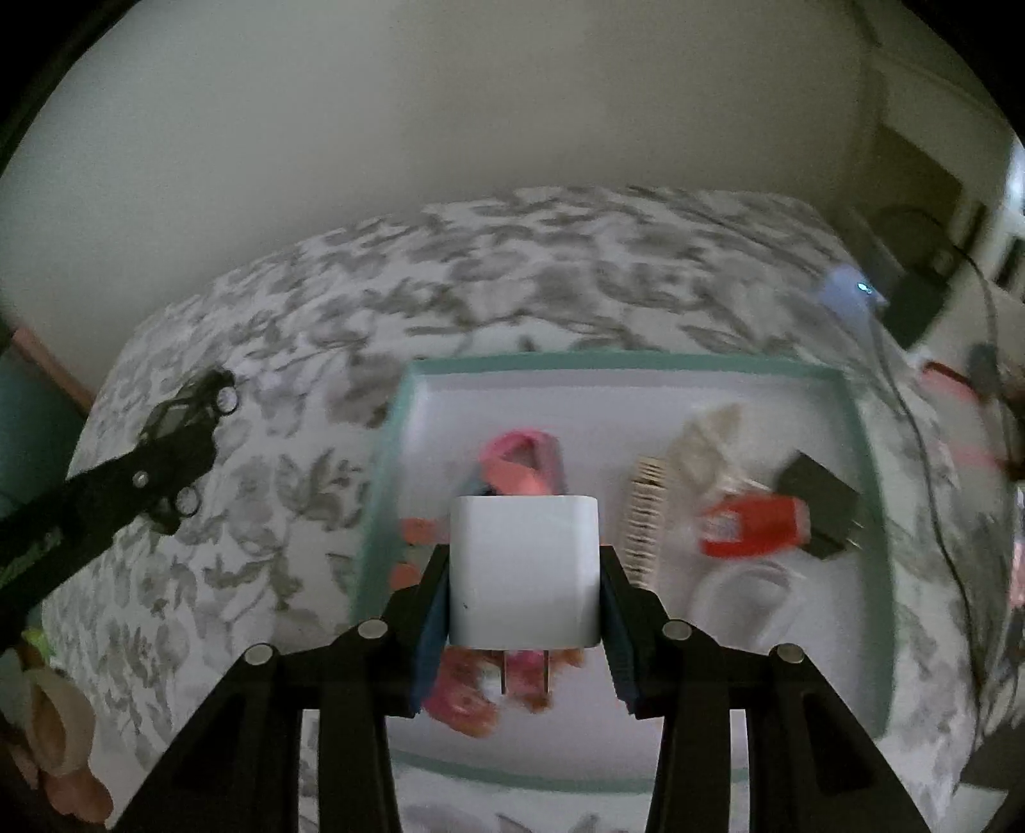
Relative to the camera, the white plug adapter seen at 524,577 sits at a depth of 98 millimeters.
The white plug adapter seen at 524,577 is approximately 40 millimeters in width.
